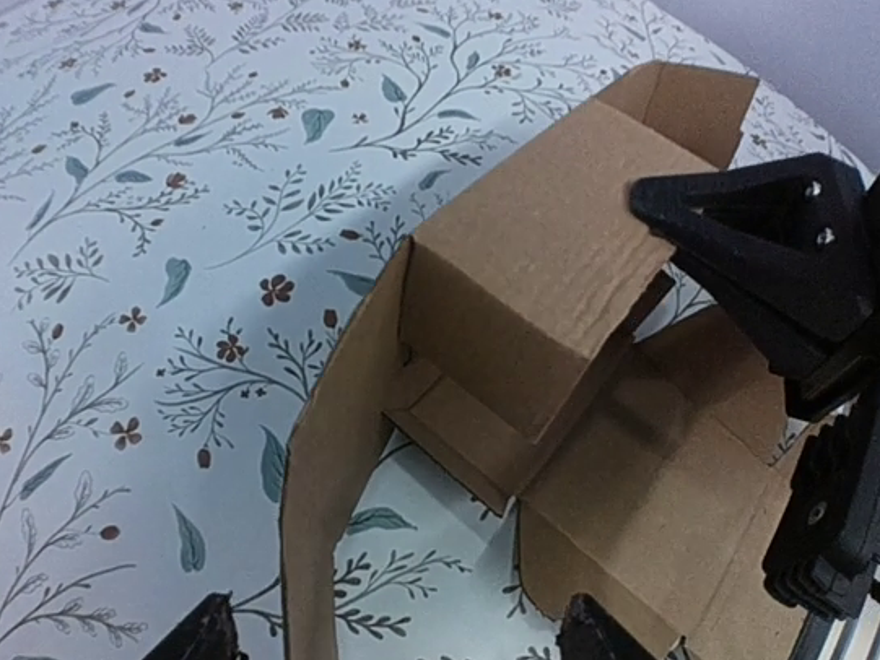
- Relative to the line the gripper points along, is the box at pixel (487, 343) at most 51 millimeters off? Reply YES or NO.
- YES.
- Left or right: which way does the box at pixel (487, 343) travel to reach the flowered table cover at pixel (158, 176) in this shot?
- Left.
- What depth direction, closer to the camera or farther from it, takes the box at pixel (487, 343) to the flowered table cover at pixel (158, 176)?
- Farther.
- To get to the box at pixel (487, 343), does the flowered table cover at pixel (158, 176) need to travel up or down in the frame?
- Down.
